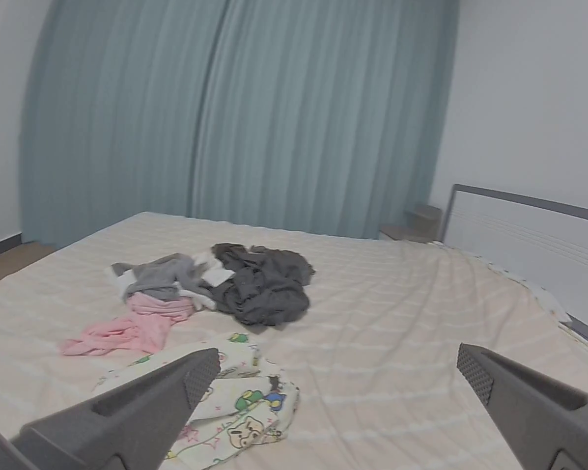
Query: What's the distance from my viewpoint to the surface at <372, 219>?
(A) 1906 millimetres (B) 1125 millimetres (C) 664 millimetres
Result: (A) 1906 millimetres
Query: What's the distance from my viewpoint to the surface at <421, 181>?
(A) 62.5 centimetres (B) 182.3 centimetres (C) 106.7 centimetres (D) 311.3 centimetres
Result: (B) 182.3 centimetres
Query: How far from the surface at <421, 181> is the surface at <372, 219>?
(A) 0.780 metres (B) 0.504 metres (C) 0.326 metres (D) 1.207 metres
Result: (B) 0.504 metres
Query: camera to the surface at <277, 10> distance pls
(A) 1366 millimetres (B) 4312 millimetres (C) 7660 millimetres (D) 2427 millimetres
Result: (A) 1366 millimetres
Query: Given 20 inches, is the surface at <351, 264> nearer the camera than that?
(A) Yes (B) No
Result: (B) No
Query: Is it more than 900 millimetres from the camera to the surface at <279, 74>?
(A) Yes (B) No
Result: (A) Yes
